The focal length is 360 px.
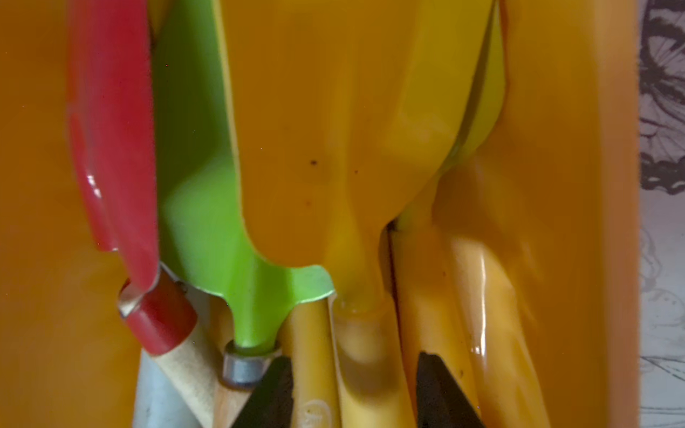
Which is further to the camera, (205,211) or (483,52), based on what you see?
(205,211)

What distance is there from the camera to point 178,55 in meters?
0.09

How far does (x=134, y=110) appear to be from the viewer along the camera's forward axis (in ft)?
0.28

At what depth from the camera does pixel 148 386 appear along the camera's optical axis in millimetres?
140

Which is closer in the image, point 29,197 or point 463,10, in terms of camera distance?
point 463,10

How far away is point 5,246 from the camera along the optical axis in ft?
0.38

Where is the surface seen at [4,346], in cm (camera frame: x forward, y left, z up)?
(11.6, 10.0, -3.6)

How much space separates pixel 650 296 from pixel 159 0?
0.17 metres

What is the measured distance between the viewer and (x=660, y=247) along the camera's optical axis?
4.56 inches

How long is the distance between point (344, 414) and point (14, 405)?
0.10m

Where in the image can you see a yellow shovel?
(351,49)

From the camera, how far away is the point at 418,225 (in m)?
0.12

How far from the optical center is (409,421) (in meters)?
0.10

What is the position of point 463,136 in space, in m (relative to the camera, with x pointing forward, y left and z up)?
(0.095, -0.033, 0.020)

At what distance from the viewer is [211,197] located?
0.363 feet

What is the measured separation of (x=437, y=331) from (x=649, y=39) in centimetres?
10.3

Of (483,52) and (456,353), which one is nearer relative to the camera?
(483,52)
